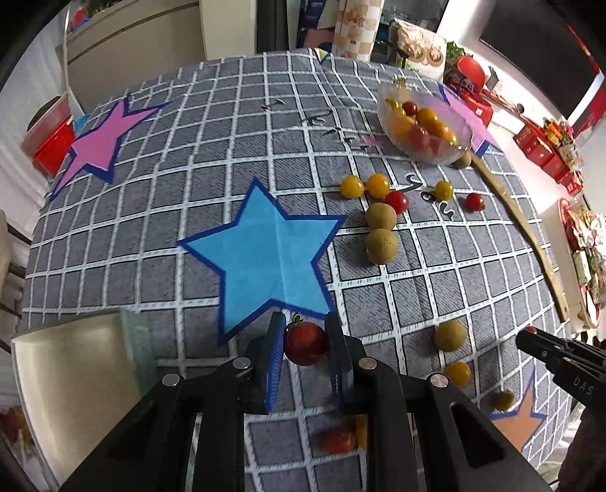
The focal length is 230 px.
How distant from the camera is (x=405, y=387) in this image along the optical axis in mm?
68

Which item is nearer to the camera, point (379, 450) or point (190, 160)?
point (379, 450)

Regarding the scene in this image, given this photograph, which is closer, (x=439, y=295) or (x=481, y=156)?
(x=439, y=295)

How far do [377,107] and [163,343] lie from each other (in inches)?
12.20

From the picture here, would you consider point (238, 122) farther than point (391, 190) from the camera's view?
Yes

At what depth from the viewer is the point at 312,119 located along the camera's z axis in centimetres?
23.5

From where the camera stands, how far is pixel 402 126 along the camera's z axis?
0.644 ft

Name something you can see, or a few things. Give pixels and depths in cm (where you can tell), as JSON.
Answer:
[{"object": "pale tray", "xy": [76, 379]}, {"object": "glass bowl", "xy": [424, 123]}, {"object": "pink star", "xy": [100, 144]}, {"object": "red cherry tomato", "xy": [306, 343], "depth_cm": 10.7}, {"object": "blue star", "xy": [271, 250], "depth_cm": 17.4}]

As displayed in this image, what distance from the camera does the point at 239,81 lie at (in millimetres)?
267

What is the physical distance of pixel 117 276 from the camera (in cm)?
15.1

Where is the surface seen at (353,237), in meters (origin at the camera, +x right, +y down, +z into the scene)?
(0.039, -0.017, 0.184)

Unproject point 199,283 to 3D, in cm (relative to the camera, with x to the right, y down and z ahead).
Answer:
(-7.8, 1.9, 15.9)

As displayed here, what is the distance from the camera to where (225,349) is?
5.67 inches

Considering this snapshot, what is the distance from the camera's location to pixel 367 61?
0.315 metres

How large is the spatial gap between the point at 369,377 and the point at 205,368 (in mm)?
118

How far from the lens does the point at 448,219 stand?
0.662ft

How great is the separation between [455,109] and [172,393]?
515mm

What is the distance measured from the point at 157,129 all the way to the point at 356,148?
0.809 ft
